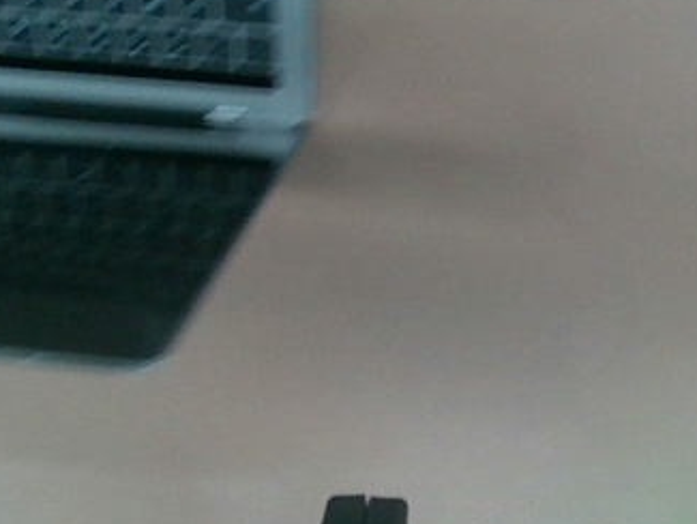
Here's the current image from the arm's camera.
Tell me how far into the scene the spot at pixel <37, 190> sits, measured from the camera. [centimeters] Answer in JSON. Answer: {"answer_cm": 37.4}
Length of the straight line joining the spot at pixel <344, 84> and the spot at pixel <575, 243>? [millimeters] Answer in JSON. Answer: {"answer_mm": 144}
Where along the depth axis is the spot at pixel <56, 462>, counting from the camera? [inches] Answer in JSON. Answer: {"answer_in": 22.5}
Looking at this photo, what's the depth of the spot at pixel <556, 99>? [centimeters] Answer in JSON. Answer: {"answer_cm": 38.3}
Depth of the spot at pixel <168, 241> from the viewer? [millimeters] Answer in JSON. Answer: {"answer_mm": 306}
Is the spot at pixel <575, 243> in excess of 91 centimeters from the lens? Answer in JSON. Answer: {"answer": false}
